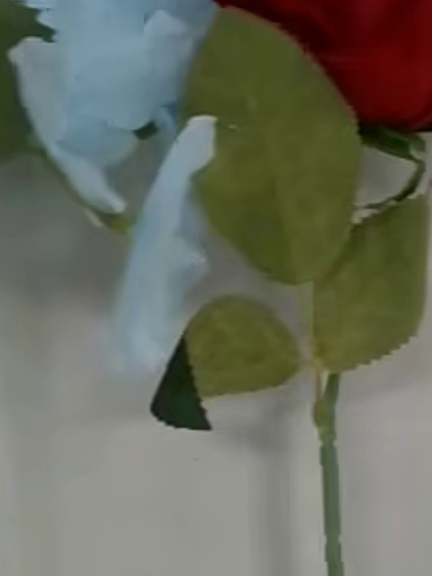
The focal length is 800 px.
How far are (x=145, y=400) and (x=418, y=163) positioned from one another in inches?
4.24

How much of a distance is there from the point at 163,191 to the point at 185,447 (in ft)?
0.339

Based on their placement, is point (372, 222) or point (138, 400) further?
point (138, 400)

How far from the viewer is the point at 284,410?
0.252 meters

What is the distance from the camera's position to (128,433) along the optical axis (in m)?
0.247

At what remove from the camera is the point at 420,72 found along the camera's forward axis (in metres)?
0.188

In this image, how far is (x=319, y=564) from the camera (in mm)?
254

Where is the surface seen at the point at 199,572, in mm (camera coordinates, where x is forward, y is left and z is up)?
(251, 5, -93)

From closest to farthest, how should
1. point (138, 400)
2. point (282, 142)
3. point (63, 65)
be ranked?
point (63, 65) → point (282, 142) → point (138, 400)

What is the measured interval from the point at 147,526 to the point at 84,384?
0.163 ft

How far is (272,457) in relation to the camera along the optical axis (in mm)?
252

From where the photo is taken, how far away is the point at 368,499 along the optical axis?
0.255m

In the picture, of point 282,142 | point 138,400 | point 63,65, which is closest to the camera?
point 63,65

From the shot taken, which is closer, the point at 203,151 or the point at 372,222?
the point at 203,151

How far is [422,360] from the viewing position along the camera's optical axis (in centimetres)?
25.5

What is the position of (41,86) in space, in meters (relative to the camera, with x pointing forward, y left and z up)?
(0.158, 0.032, 0.037)

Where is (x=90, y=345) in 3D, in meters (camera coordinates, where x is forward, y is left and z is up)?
(0.246, 0.038, -0.018)

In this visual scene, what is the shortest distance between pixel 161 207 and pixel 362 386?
4.32 inches

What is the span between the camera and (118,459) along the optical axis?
24.7cm

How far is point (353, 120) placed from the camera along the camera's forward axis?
19.9 centimetres

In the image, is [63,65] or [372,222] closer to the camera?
[63,65]

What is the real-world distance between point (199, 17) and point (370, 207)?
8.8 centimetres

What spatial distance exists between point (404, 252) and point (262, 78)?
57 mm
